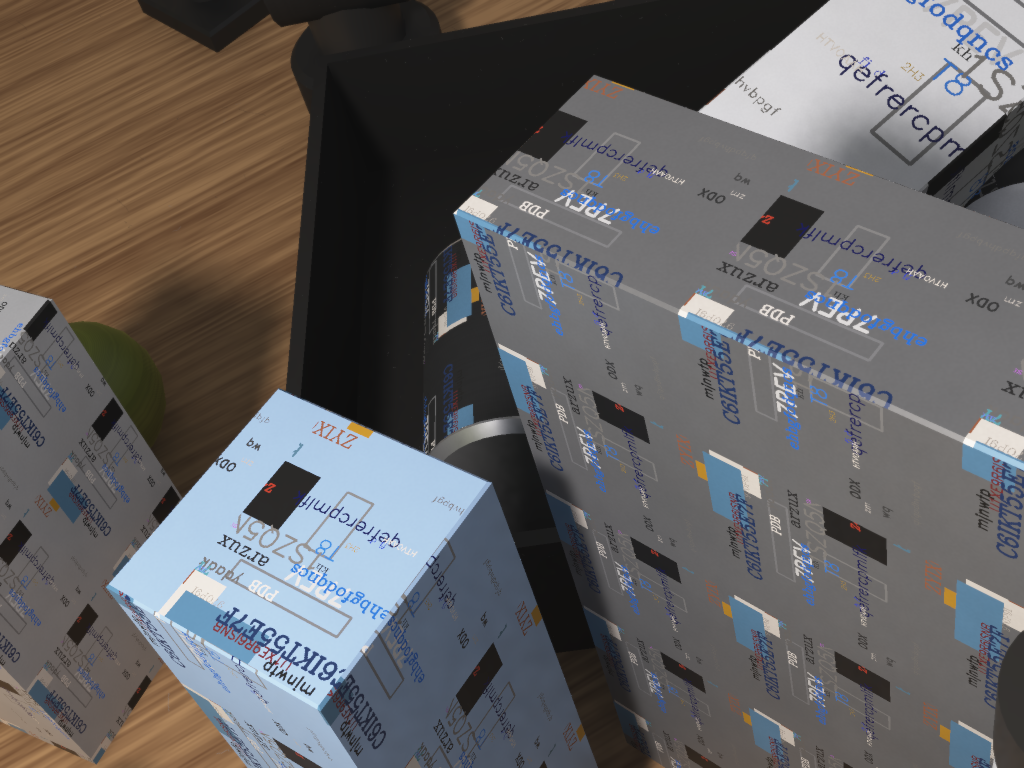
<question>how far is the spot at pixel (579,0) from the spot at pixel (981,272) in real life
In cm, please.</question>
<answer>57.4</answer>
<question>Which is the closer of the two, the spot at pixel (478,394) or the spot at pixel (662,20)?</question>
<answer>spot at pixel (478,394)</answer>
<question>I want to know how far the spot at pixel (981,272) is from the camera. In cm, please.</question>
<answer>29.4</answer>
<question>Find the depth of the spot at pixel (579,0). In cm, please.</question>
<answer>83.2</answer>
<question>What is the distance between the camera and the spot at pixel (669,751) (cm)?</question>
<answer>51.7</answer>
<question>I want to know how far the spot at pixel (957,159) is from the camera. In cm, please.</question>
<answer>52.2</answer>
